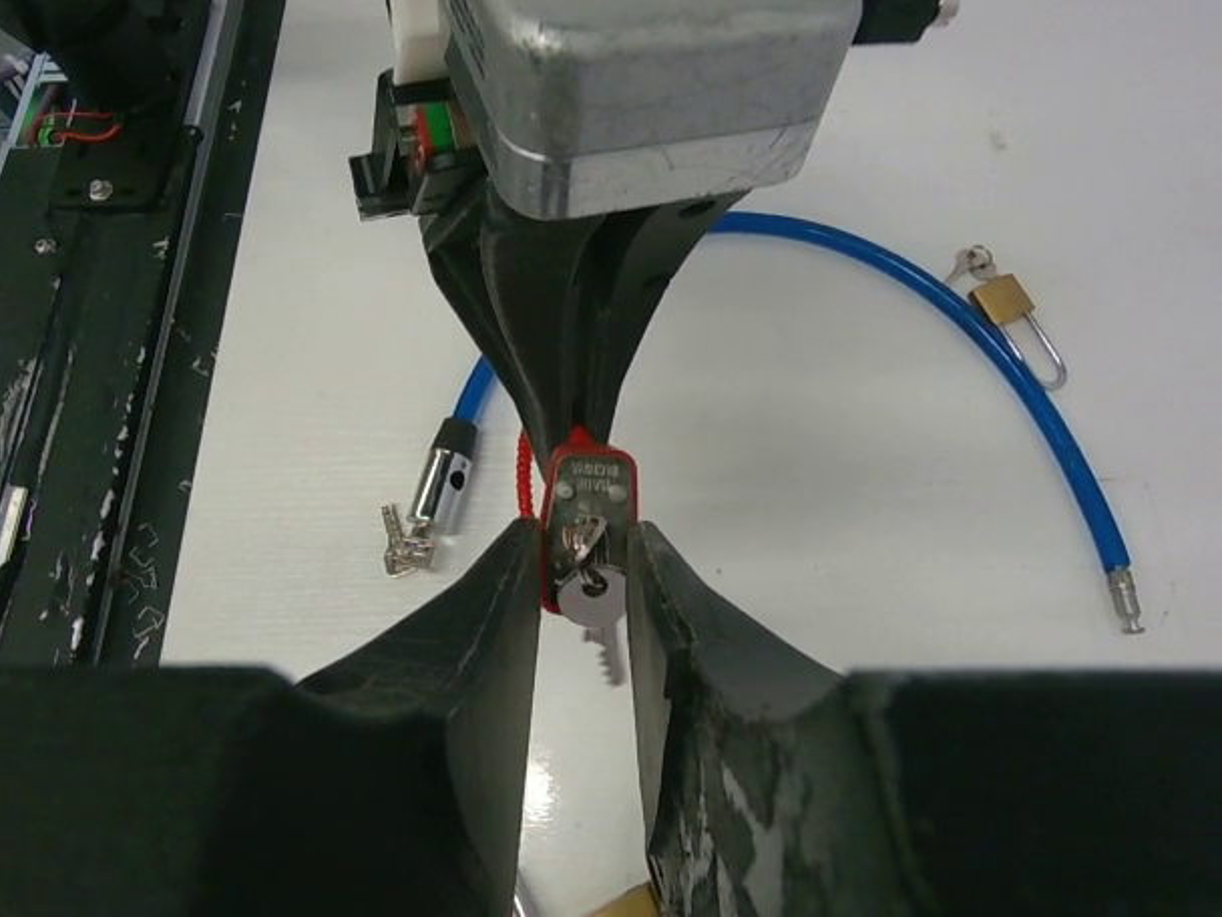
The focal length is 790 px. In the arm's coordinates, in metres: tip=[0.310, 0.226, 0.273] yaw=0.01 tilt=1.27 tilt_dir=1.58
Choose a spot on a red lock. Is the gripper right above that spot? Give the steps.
Red lock: at (589, 493)
Where the gripper would land: (582, 542)
Gap right in the picture ~ 0.001 m
Gap up in the picture ~ 0.009 m
Picture right, in the arm's axes = (cos(yaw), sin(yaw)) = (cos(0.01), sin(0.01)) = (1.000, 0.010)
Picture up, in the arm's axes = (-sin(yaw), cos(yaw)) = (-0.010, 1.000)
Move = gap right * picture right + gap up * picture up = 0.001 * (1.000, 0.010) + 0.009 * (-0.010, 1.000) = (0.001, 0.009) m
Goal = tip + move = (0.310, 0.226) + (0.001, 0.009) = (0.311, 0.235) m
Distance to move = sqrt(0.001**2 + 0.009**2) = 0.009 m
Lined up (within 0.02 m)? 0.009 < 0.02, so yes
